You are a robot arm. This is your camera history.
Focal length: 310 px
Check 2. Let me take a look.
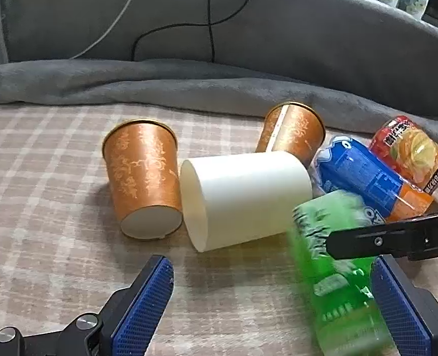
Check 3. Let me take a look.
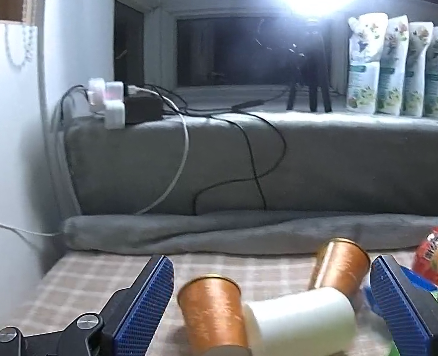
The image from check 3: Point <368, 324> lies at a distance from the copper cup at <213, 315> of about eighteen centimetres.
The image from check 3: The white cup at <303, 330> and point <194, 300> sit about eleven centimetres from each other.
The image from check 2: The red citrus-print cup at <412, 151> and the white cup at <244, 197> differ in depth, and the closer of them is the white cup.
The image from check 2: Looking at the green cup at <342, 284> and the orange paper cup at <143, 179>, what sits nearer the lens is the green cup.
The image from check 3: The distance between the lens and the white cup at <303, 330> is twenty-four centimetres.
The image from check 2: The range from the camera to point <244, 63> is forty-three centimetres.
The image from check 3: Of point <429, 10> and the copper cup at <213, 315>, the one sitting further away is point <429, 10>.
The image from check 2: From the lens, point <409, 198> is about twenty-five centimetres away.
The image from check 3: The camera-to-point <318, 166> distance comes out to forty-six centimetres.
